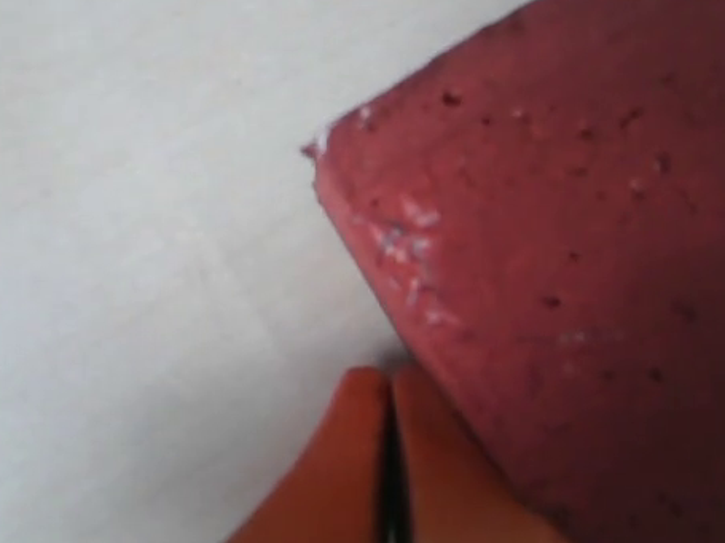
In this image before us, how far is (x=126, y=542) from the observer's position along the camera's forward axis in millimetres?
127

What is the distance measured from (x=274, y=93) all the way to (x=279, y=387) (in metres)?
0.05

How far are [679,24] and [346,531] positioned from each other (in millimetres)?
67

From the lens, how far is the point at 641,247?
8.9 centimetres

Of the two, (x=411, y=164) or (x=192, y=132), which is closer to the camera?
(x=411, y=164)

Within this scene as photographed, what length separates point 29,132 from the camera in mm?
129

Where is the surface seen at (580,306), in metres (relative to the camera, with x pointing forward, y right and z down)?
(0.090, 0.025, 0.004)

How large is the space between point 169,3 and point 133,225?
0.04 m

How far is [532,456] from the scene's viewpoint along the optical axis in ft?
0.30

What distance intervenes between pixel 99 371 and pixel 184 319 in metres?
0.01

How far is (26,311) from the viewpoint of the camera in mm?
128

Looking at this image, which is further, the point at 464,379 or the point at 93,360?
the point at 93,360

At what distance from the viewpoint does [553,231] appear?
90mm

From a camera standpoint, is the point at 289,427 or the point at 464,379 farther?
the point at 289,427

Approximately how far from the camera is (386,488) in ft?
0.32

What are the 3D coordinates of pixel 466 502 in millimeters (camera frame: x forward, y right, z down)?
(81, 10, 23)

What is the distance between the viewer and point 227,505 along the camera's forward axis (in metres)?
0.13

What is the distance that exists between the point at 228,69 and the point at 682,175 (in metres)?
0.08

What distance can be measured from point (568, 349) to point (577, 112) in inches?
1.08

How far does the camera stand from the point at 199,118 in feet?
0.43

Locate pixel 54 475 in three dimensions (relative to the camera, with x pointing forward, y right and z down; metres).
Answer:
(0.127, -0.048, 0.032)
